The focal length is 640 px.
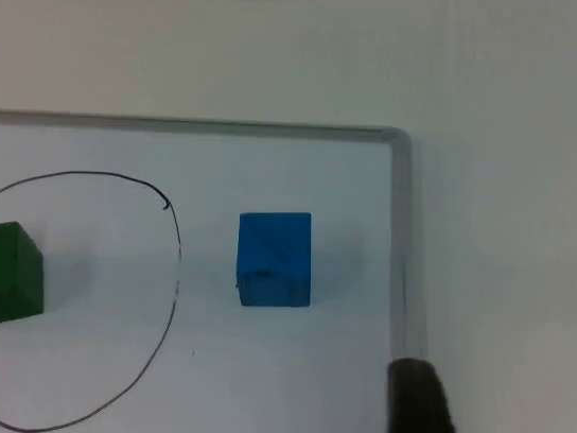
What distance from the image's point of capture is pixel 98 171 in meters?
0.528

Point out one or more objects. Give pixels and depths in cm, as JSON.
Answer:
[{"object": "green cube", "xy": [5, 275], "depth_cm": 41.9}]

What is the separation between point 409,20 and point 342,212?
23.5cm

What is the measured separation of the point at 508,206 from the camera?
498mm

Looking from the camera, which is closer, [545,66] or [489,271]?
[489,271]

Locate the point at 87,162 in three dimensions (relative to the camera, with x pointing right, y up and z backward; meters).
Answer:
(-0.163, 0.043, -0.533)

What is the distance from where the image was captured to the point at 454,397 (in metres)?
0.416

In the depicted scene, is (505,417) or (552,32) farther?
(552,32)

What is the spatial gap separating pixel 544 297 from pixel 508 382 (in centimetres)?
7.1

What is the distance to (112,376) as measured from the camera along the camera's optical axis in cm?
43.1

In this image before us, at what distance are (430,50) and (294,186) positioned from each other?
0.655 ft

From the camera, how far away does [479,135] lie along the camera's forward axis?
539 millimetres

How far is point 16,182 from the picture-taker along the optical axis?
52.5cm

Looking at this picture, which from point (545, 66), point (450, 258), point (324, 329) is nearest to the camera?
point (324, 329)

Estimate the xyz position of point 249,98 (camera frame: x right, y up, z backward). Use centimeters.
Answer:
(-3.4, 10.4, -57.3)

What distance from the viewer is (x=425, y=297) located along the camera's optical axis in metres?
0.456

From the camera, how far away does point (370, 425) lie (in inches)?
15.99

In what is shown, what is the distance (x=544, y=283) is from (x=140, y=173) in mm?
320
